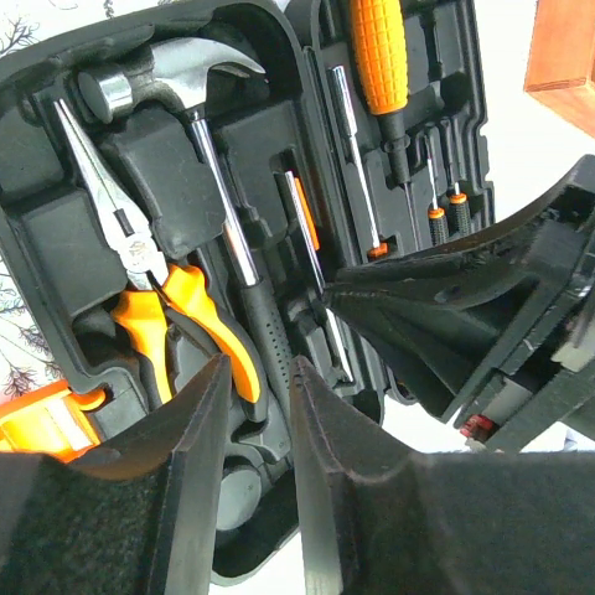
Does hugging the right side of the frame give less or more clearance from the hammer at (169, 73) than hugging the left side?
More.
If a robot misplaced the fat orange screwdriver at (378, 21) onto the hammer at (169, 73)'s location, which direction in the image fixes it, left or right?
Right.
